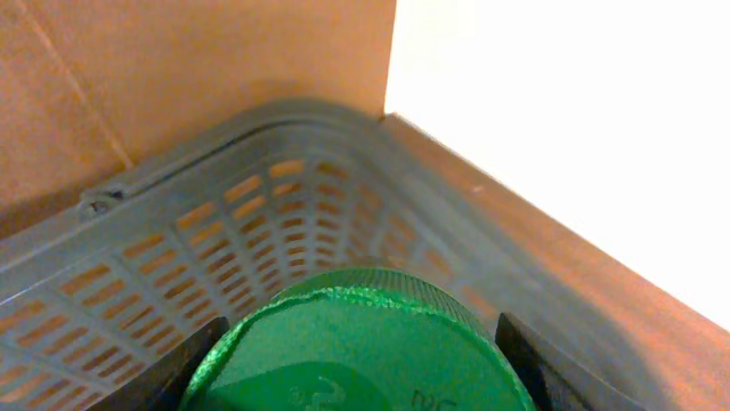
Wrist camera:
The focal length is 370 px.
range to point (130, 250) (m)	0.24
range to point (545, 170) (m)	0.55
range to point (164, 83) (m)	0.31
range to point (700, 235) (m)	0.45
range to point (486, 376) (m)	0.07
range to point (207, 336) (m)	0.08
